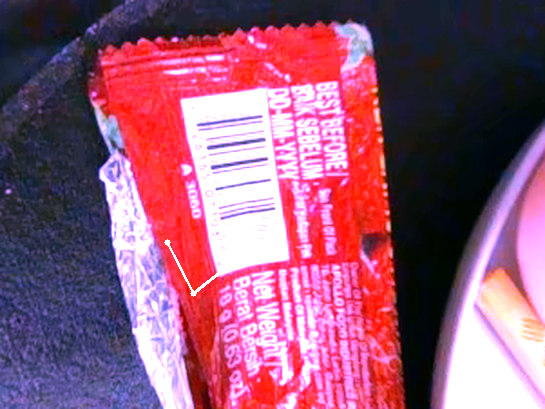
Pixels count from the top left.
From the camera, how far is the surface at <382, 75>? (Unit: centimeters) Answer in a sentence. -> The camera sees the surface at <382, 75> at a depth of 13 centimetres.
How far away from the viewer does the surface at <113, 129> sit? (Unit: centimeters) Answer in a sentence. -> In this image, the depth of the surface at <113, 129> is roughly 11 centimetres.
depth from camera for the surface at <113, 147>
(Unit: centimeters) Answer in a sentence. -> Looking through the camera, the surface at <113, 147> is about 11 centimetres away.
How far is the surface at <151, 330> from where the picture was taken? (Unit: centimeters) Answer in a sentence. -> In this image, the depth of the surface at <151, 330> is roughly 11 centimetres.
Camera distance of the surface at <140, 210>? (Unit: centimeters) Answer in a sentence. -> The range from the camera to the surface at <140, 210> is 11 centimetres.
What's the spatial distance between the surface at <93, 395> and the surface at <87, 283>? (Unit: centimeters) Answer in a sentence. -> The estimated distance from the surface at <87, 283> to the surface at <93, 395> is 2 centimetres.
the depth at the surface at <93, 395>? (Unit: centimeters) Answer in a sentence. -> The z-distance from the camera to the surface at <93, 395> is 11 centimetres.
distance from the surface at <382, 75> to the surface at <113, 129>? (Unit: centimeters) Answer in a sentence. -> The surface at <382, 75> and the surface at <113, 129> sit about 6 centimetres from each other.
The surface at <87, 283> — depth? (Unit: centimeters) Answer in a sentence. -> The estimated depth of the surface at <87, 283> from the camera is 11 centimetres.
